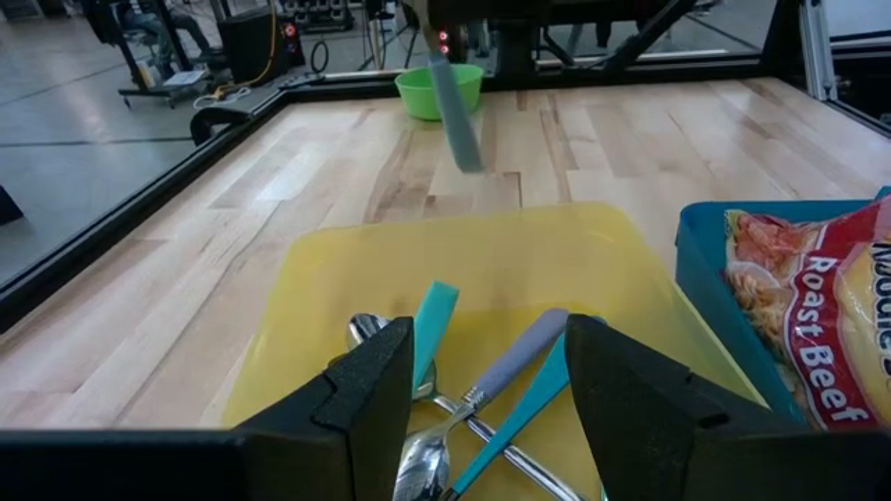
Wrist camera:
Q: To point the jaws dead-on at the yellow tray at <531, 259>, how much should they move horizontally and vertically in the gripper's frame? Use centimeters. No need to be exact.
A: 4 right and 4 down
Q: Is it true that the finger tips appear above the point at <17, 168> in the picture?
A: no
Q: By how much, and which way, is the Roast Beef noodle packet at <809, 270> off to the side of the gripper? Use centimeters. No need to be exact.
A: 13 right
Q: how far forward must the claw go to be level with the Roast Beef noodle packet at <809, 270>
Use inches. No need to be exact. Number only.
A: 3
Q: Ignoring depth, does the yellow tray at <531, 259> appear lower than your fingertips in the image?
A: no
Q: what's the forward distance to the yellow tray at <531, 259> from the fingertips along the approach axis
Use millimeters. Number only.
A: 151
